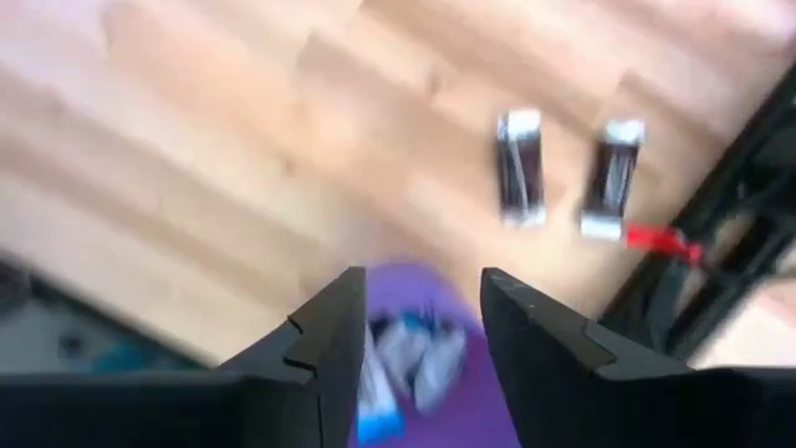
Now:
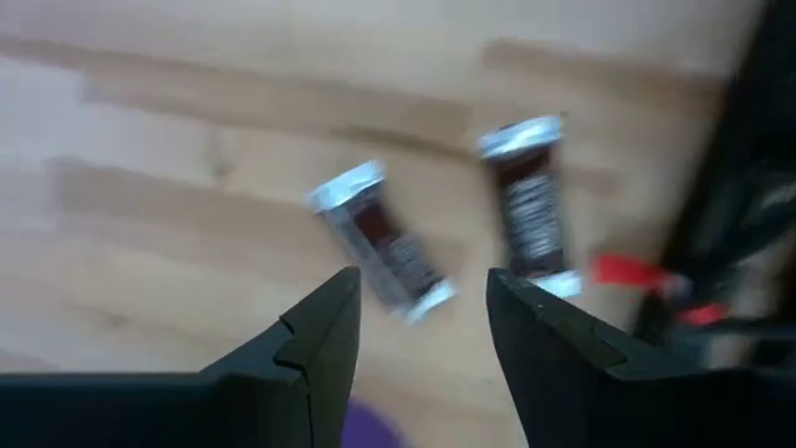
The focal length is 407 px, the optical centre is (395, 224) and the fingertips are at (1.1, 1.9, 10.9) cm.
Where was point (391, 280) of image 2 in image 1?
[523, 192]
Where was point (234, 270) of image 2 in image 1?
[408, 158]
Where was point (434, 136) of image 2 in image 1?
[578, 112]
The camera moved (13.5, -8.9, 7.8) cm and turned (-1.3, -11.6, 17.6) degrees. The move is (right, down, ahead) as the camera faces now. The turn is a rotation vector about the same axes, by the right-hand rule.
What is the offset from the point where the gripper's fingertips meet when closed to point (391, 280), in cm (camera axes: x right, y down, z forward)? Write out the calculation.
Match in image 1: (523, 192)
Lens distortion: small
Without the rotation = (523, 192) rotated by (1.3, 11.6, -17.6) degrees = (601, 126)
Parallax in x = 601 - 391 = 210 px
Pixels from centre = 601 - 395 = 206 px
Depth = (focal length × move right - pixels from centre × move ahead) / parallax = (407 × 13.5 - 206 × 7.8) / 210 = (5494.5 - 1606.8) / 210 = 3887.7 / 210 = 18.5 cm
Right of the camera = (x - centre x) × depth / focal length = (391 - 395) × 18.5 / 407 = -0.2 cm
Down from the camera = (y - centre y) × depth / focal length = (280 - 224) × 18.5 / 407 = 2.5 cm
From the fingertips = (right, down, depth) - fingertips = (-0.2, 2.5, 18.5) - (1.1, 1.9, 10.9) = (-1.3, 0.6, 7.6) cm
Between the fingers? no
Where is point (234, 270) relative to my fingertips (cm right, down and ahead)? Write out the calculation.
Match in image 1: (408, 158)
Lens distortion: small
Without the rotation = (408, 158) rotated by (1.3, 11.6, -17.6) degrees = (468, 133)
Parallax in x = 468 - 234 = 234 px
Pixels from centre = 468 - 395 = 73 px
Depth = (focal length × move right - pixels from centre × move ahead) / parallax = (407 × 13.5 - 73 × 7.8) / 234 = (5494.5 - 569.4) / 234 = 4925.1 / 234 = 21.0 cm
Right of the camera = (x - centre x) × depth / focal length = (234 - 395) × 21.0 / 407 = -8.3 cm
Down from the camera = (y - centre y) × depth / focal length = (270 - 224) × 21.0 / 407 = 2.4 cm
From the fingertips = (right, down, depth) - fingertips = (-8.3, 2.4, 21.0) - (1.1, 1.9, 10.9) = (-9.4, 0.5, 10.1) cm
Between the fingers? no
